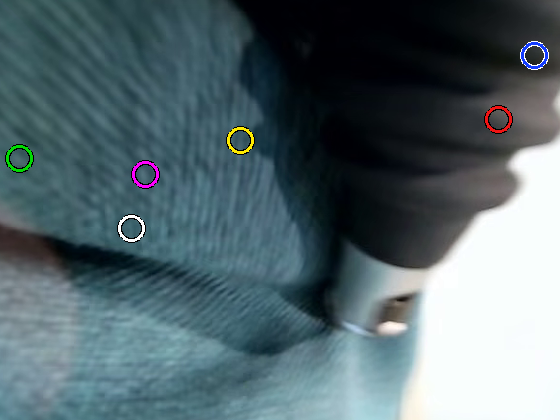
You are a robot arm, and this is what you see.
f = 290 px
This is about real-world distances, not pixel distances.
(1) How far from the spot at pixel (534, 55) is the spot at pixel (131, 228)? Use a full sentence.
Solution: The spot at pixel (131, 228) and the spot at pixel (534, 55) are 11.2 centimetres apart.
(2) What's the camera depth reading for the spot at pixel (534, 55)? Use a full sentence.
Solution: The camera depth at the spot at pixel (534, 55) is 6.3 centimetres.
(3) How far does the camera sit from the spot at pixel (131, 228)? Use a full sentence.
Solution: Relative to the camera, the spot at pixel (131, 228) sits at a depth of 8.9 centimetres.
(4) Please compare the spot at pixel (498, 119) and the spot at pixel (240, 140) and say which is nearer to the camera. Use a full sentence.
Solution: Out of the spot at pixel (498, 119) and the spot at pixel (240, 140), closest to the camera is the spot at pixel (498, 119).
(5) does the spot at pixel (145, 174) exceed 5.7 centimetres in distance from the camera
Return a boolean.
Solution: True
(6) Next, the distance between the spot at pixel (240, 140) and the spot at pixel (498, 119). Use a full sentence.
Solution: Measured in 3D, the distance from the spot at pixel (240, 140) to the spot at pixel (498, 119) is 6.8 centimetres.
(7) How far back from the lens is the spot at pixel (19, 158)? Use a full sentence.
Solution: The estimated depth of the spot at pixel (19, 158) from the camera is 6.9 centimetres.
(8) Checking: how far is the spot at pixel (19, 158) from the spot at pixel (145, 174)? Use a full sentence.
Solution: distance from the spot at pixel (19, 158) to the spot at pixel (145, 174) is roughly 2.6 centimetres
